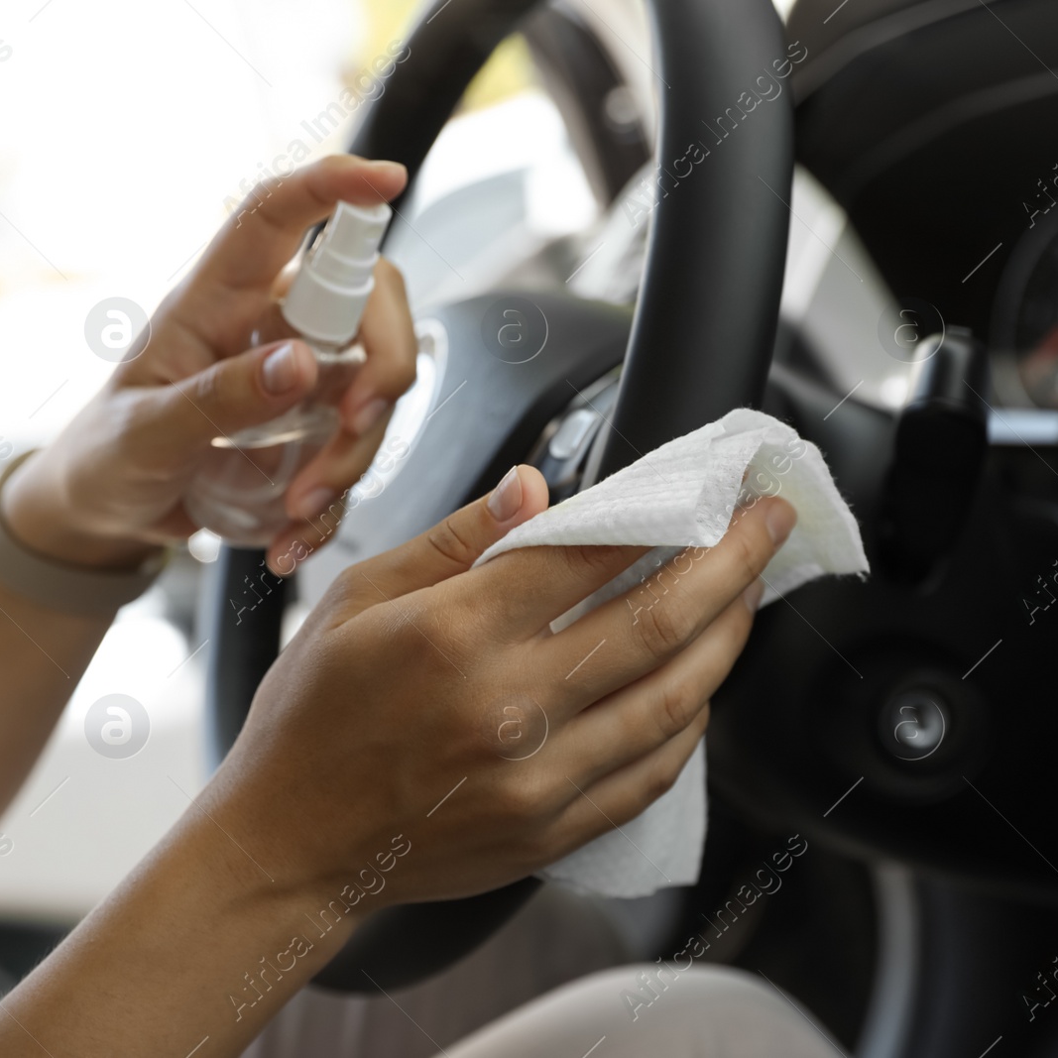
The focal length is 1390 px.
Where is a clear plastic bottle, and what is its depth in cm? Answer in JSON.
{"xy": [312, 420], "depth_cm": 50.0}
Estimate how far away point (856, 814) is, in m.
0.59
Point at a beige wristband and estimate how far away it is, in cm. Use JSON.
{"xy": [47, 570], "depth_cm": 52.8}
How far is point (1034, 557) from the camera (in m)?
0.59
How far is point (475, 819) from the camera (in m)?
0.34
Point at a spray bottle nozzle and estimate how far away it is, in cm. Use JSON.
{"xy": [337, 275], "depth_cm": 41.0}
